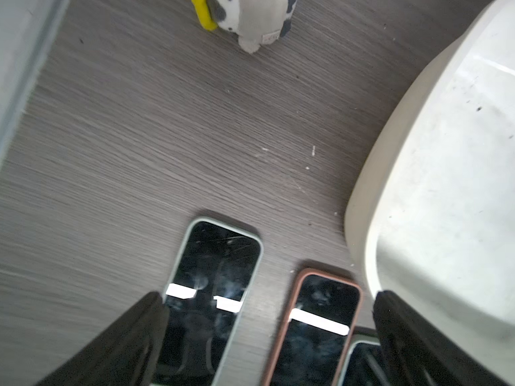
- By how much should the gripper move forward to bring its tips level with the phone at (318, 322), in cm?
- 8.2 centimetres.
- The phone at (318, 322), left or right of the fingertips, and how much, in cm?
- 5.7 centimetres right.
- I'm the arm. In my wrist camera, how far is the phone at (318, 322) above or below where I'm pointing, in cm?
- 14.0 centimetres down.
